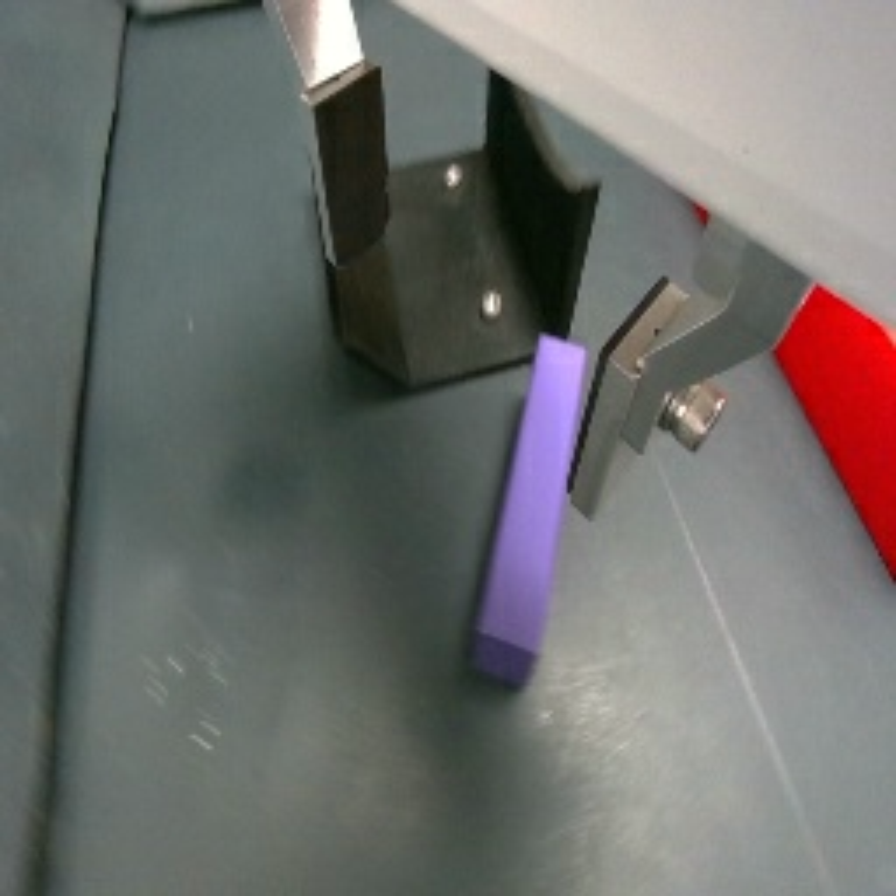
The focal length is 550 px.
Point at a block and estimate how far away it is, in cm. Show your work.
Position in the image: (516, 607)
Endpoints: (503, 505), (562, 517)
Span in the image = √((562 − 503)² + (517 − 505)²) = 60 px
True span ≈ 2.1 cm
Depth = focal length × true span / span in the image = 550 × 2.1 / 60 = 19.2 cm
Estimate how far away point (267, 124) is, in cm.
34.4
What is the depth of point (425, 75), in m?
0.36
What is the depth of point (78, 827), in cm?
18.3
